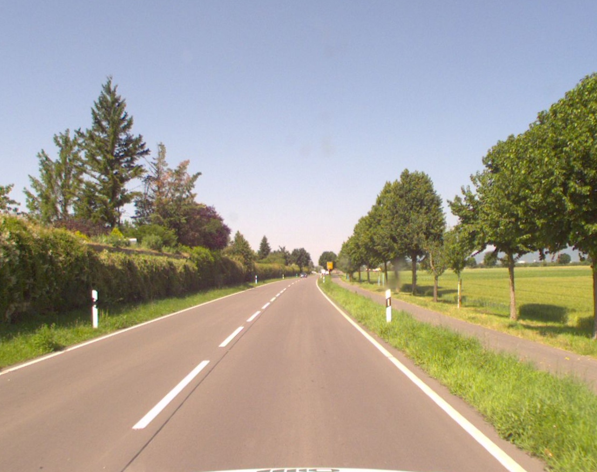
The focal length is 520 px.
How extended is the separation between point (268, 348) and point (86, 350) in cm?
387

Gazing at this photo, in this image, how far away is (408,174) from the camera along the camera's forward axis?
47.6m

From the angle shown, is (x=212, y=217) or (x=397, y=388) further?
(x=212, y=217)

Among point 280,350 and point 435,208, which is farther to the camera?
point 435,208

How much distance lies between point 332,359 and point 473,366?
2.47m

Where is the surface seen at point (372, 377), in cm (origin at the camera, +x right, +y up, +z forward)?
(106, -202, 743)

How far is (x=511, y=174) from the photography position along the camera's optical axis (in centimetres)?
1708

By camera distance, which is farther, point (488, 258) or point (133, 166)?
point (133, 166)

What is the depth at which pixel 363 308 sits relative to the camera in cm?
1952

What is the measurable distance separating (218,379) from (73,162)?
3952cm

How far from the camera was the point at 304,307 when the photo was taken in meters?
23.6

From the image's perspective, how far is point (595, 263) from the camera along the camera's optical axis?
16094 millimetres

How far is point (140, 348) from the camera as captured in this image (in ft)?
35.6

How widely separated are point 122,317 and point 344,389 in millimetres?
10705

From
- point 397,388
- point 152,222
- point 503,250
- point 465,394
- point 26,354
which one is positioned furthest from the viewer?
point 152,222

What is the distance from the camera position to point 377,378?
735 centimetres

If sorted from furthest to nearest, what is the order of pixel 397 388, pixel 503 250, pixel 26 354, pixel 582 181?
pixel 503 250 > pixel 582 181 > pixel 26 354 > pixel 397 388

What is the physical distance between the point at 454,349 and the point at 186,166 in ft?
116

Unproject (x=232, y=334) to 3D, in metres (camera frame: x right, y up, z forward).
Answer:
(-1.68, -2.46, 13.01)

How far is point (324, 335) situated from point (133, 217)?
34104mm

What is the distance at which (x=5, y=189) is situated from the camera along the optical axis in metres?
23.6

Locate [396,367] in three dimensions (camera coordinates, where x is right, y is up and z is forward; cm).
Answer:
(156, -208, 828)

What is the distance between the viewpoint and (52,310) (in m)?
16.0
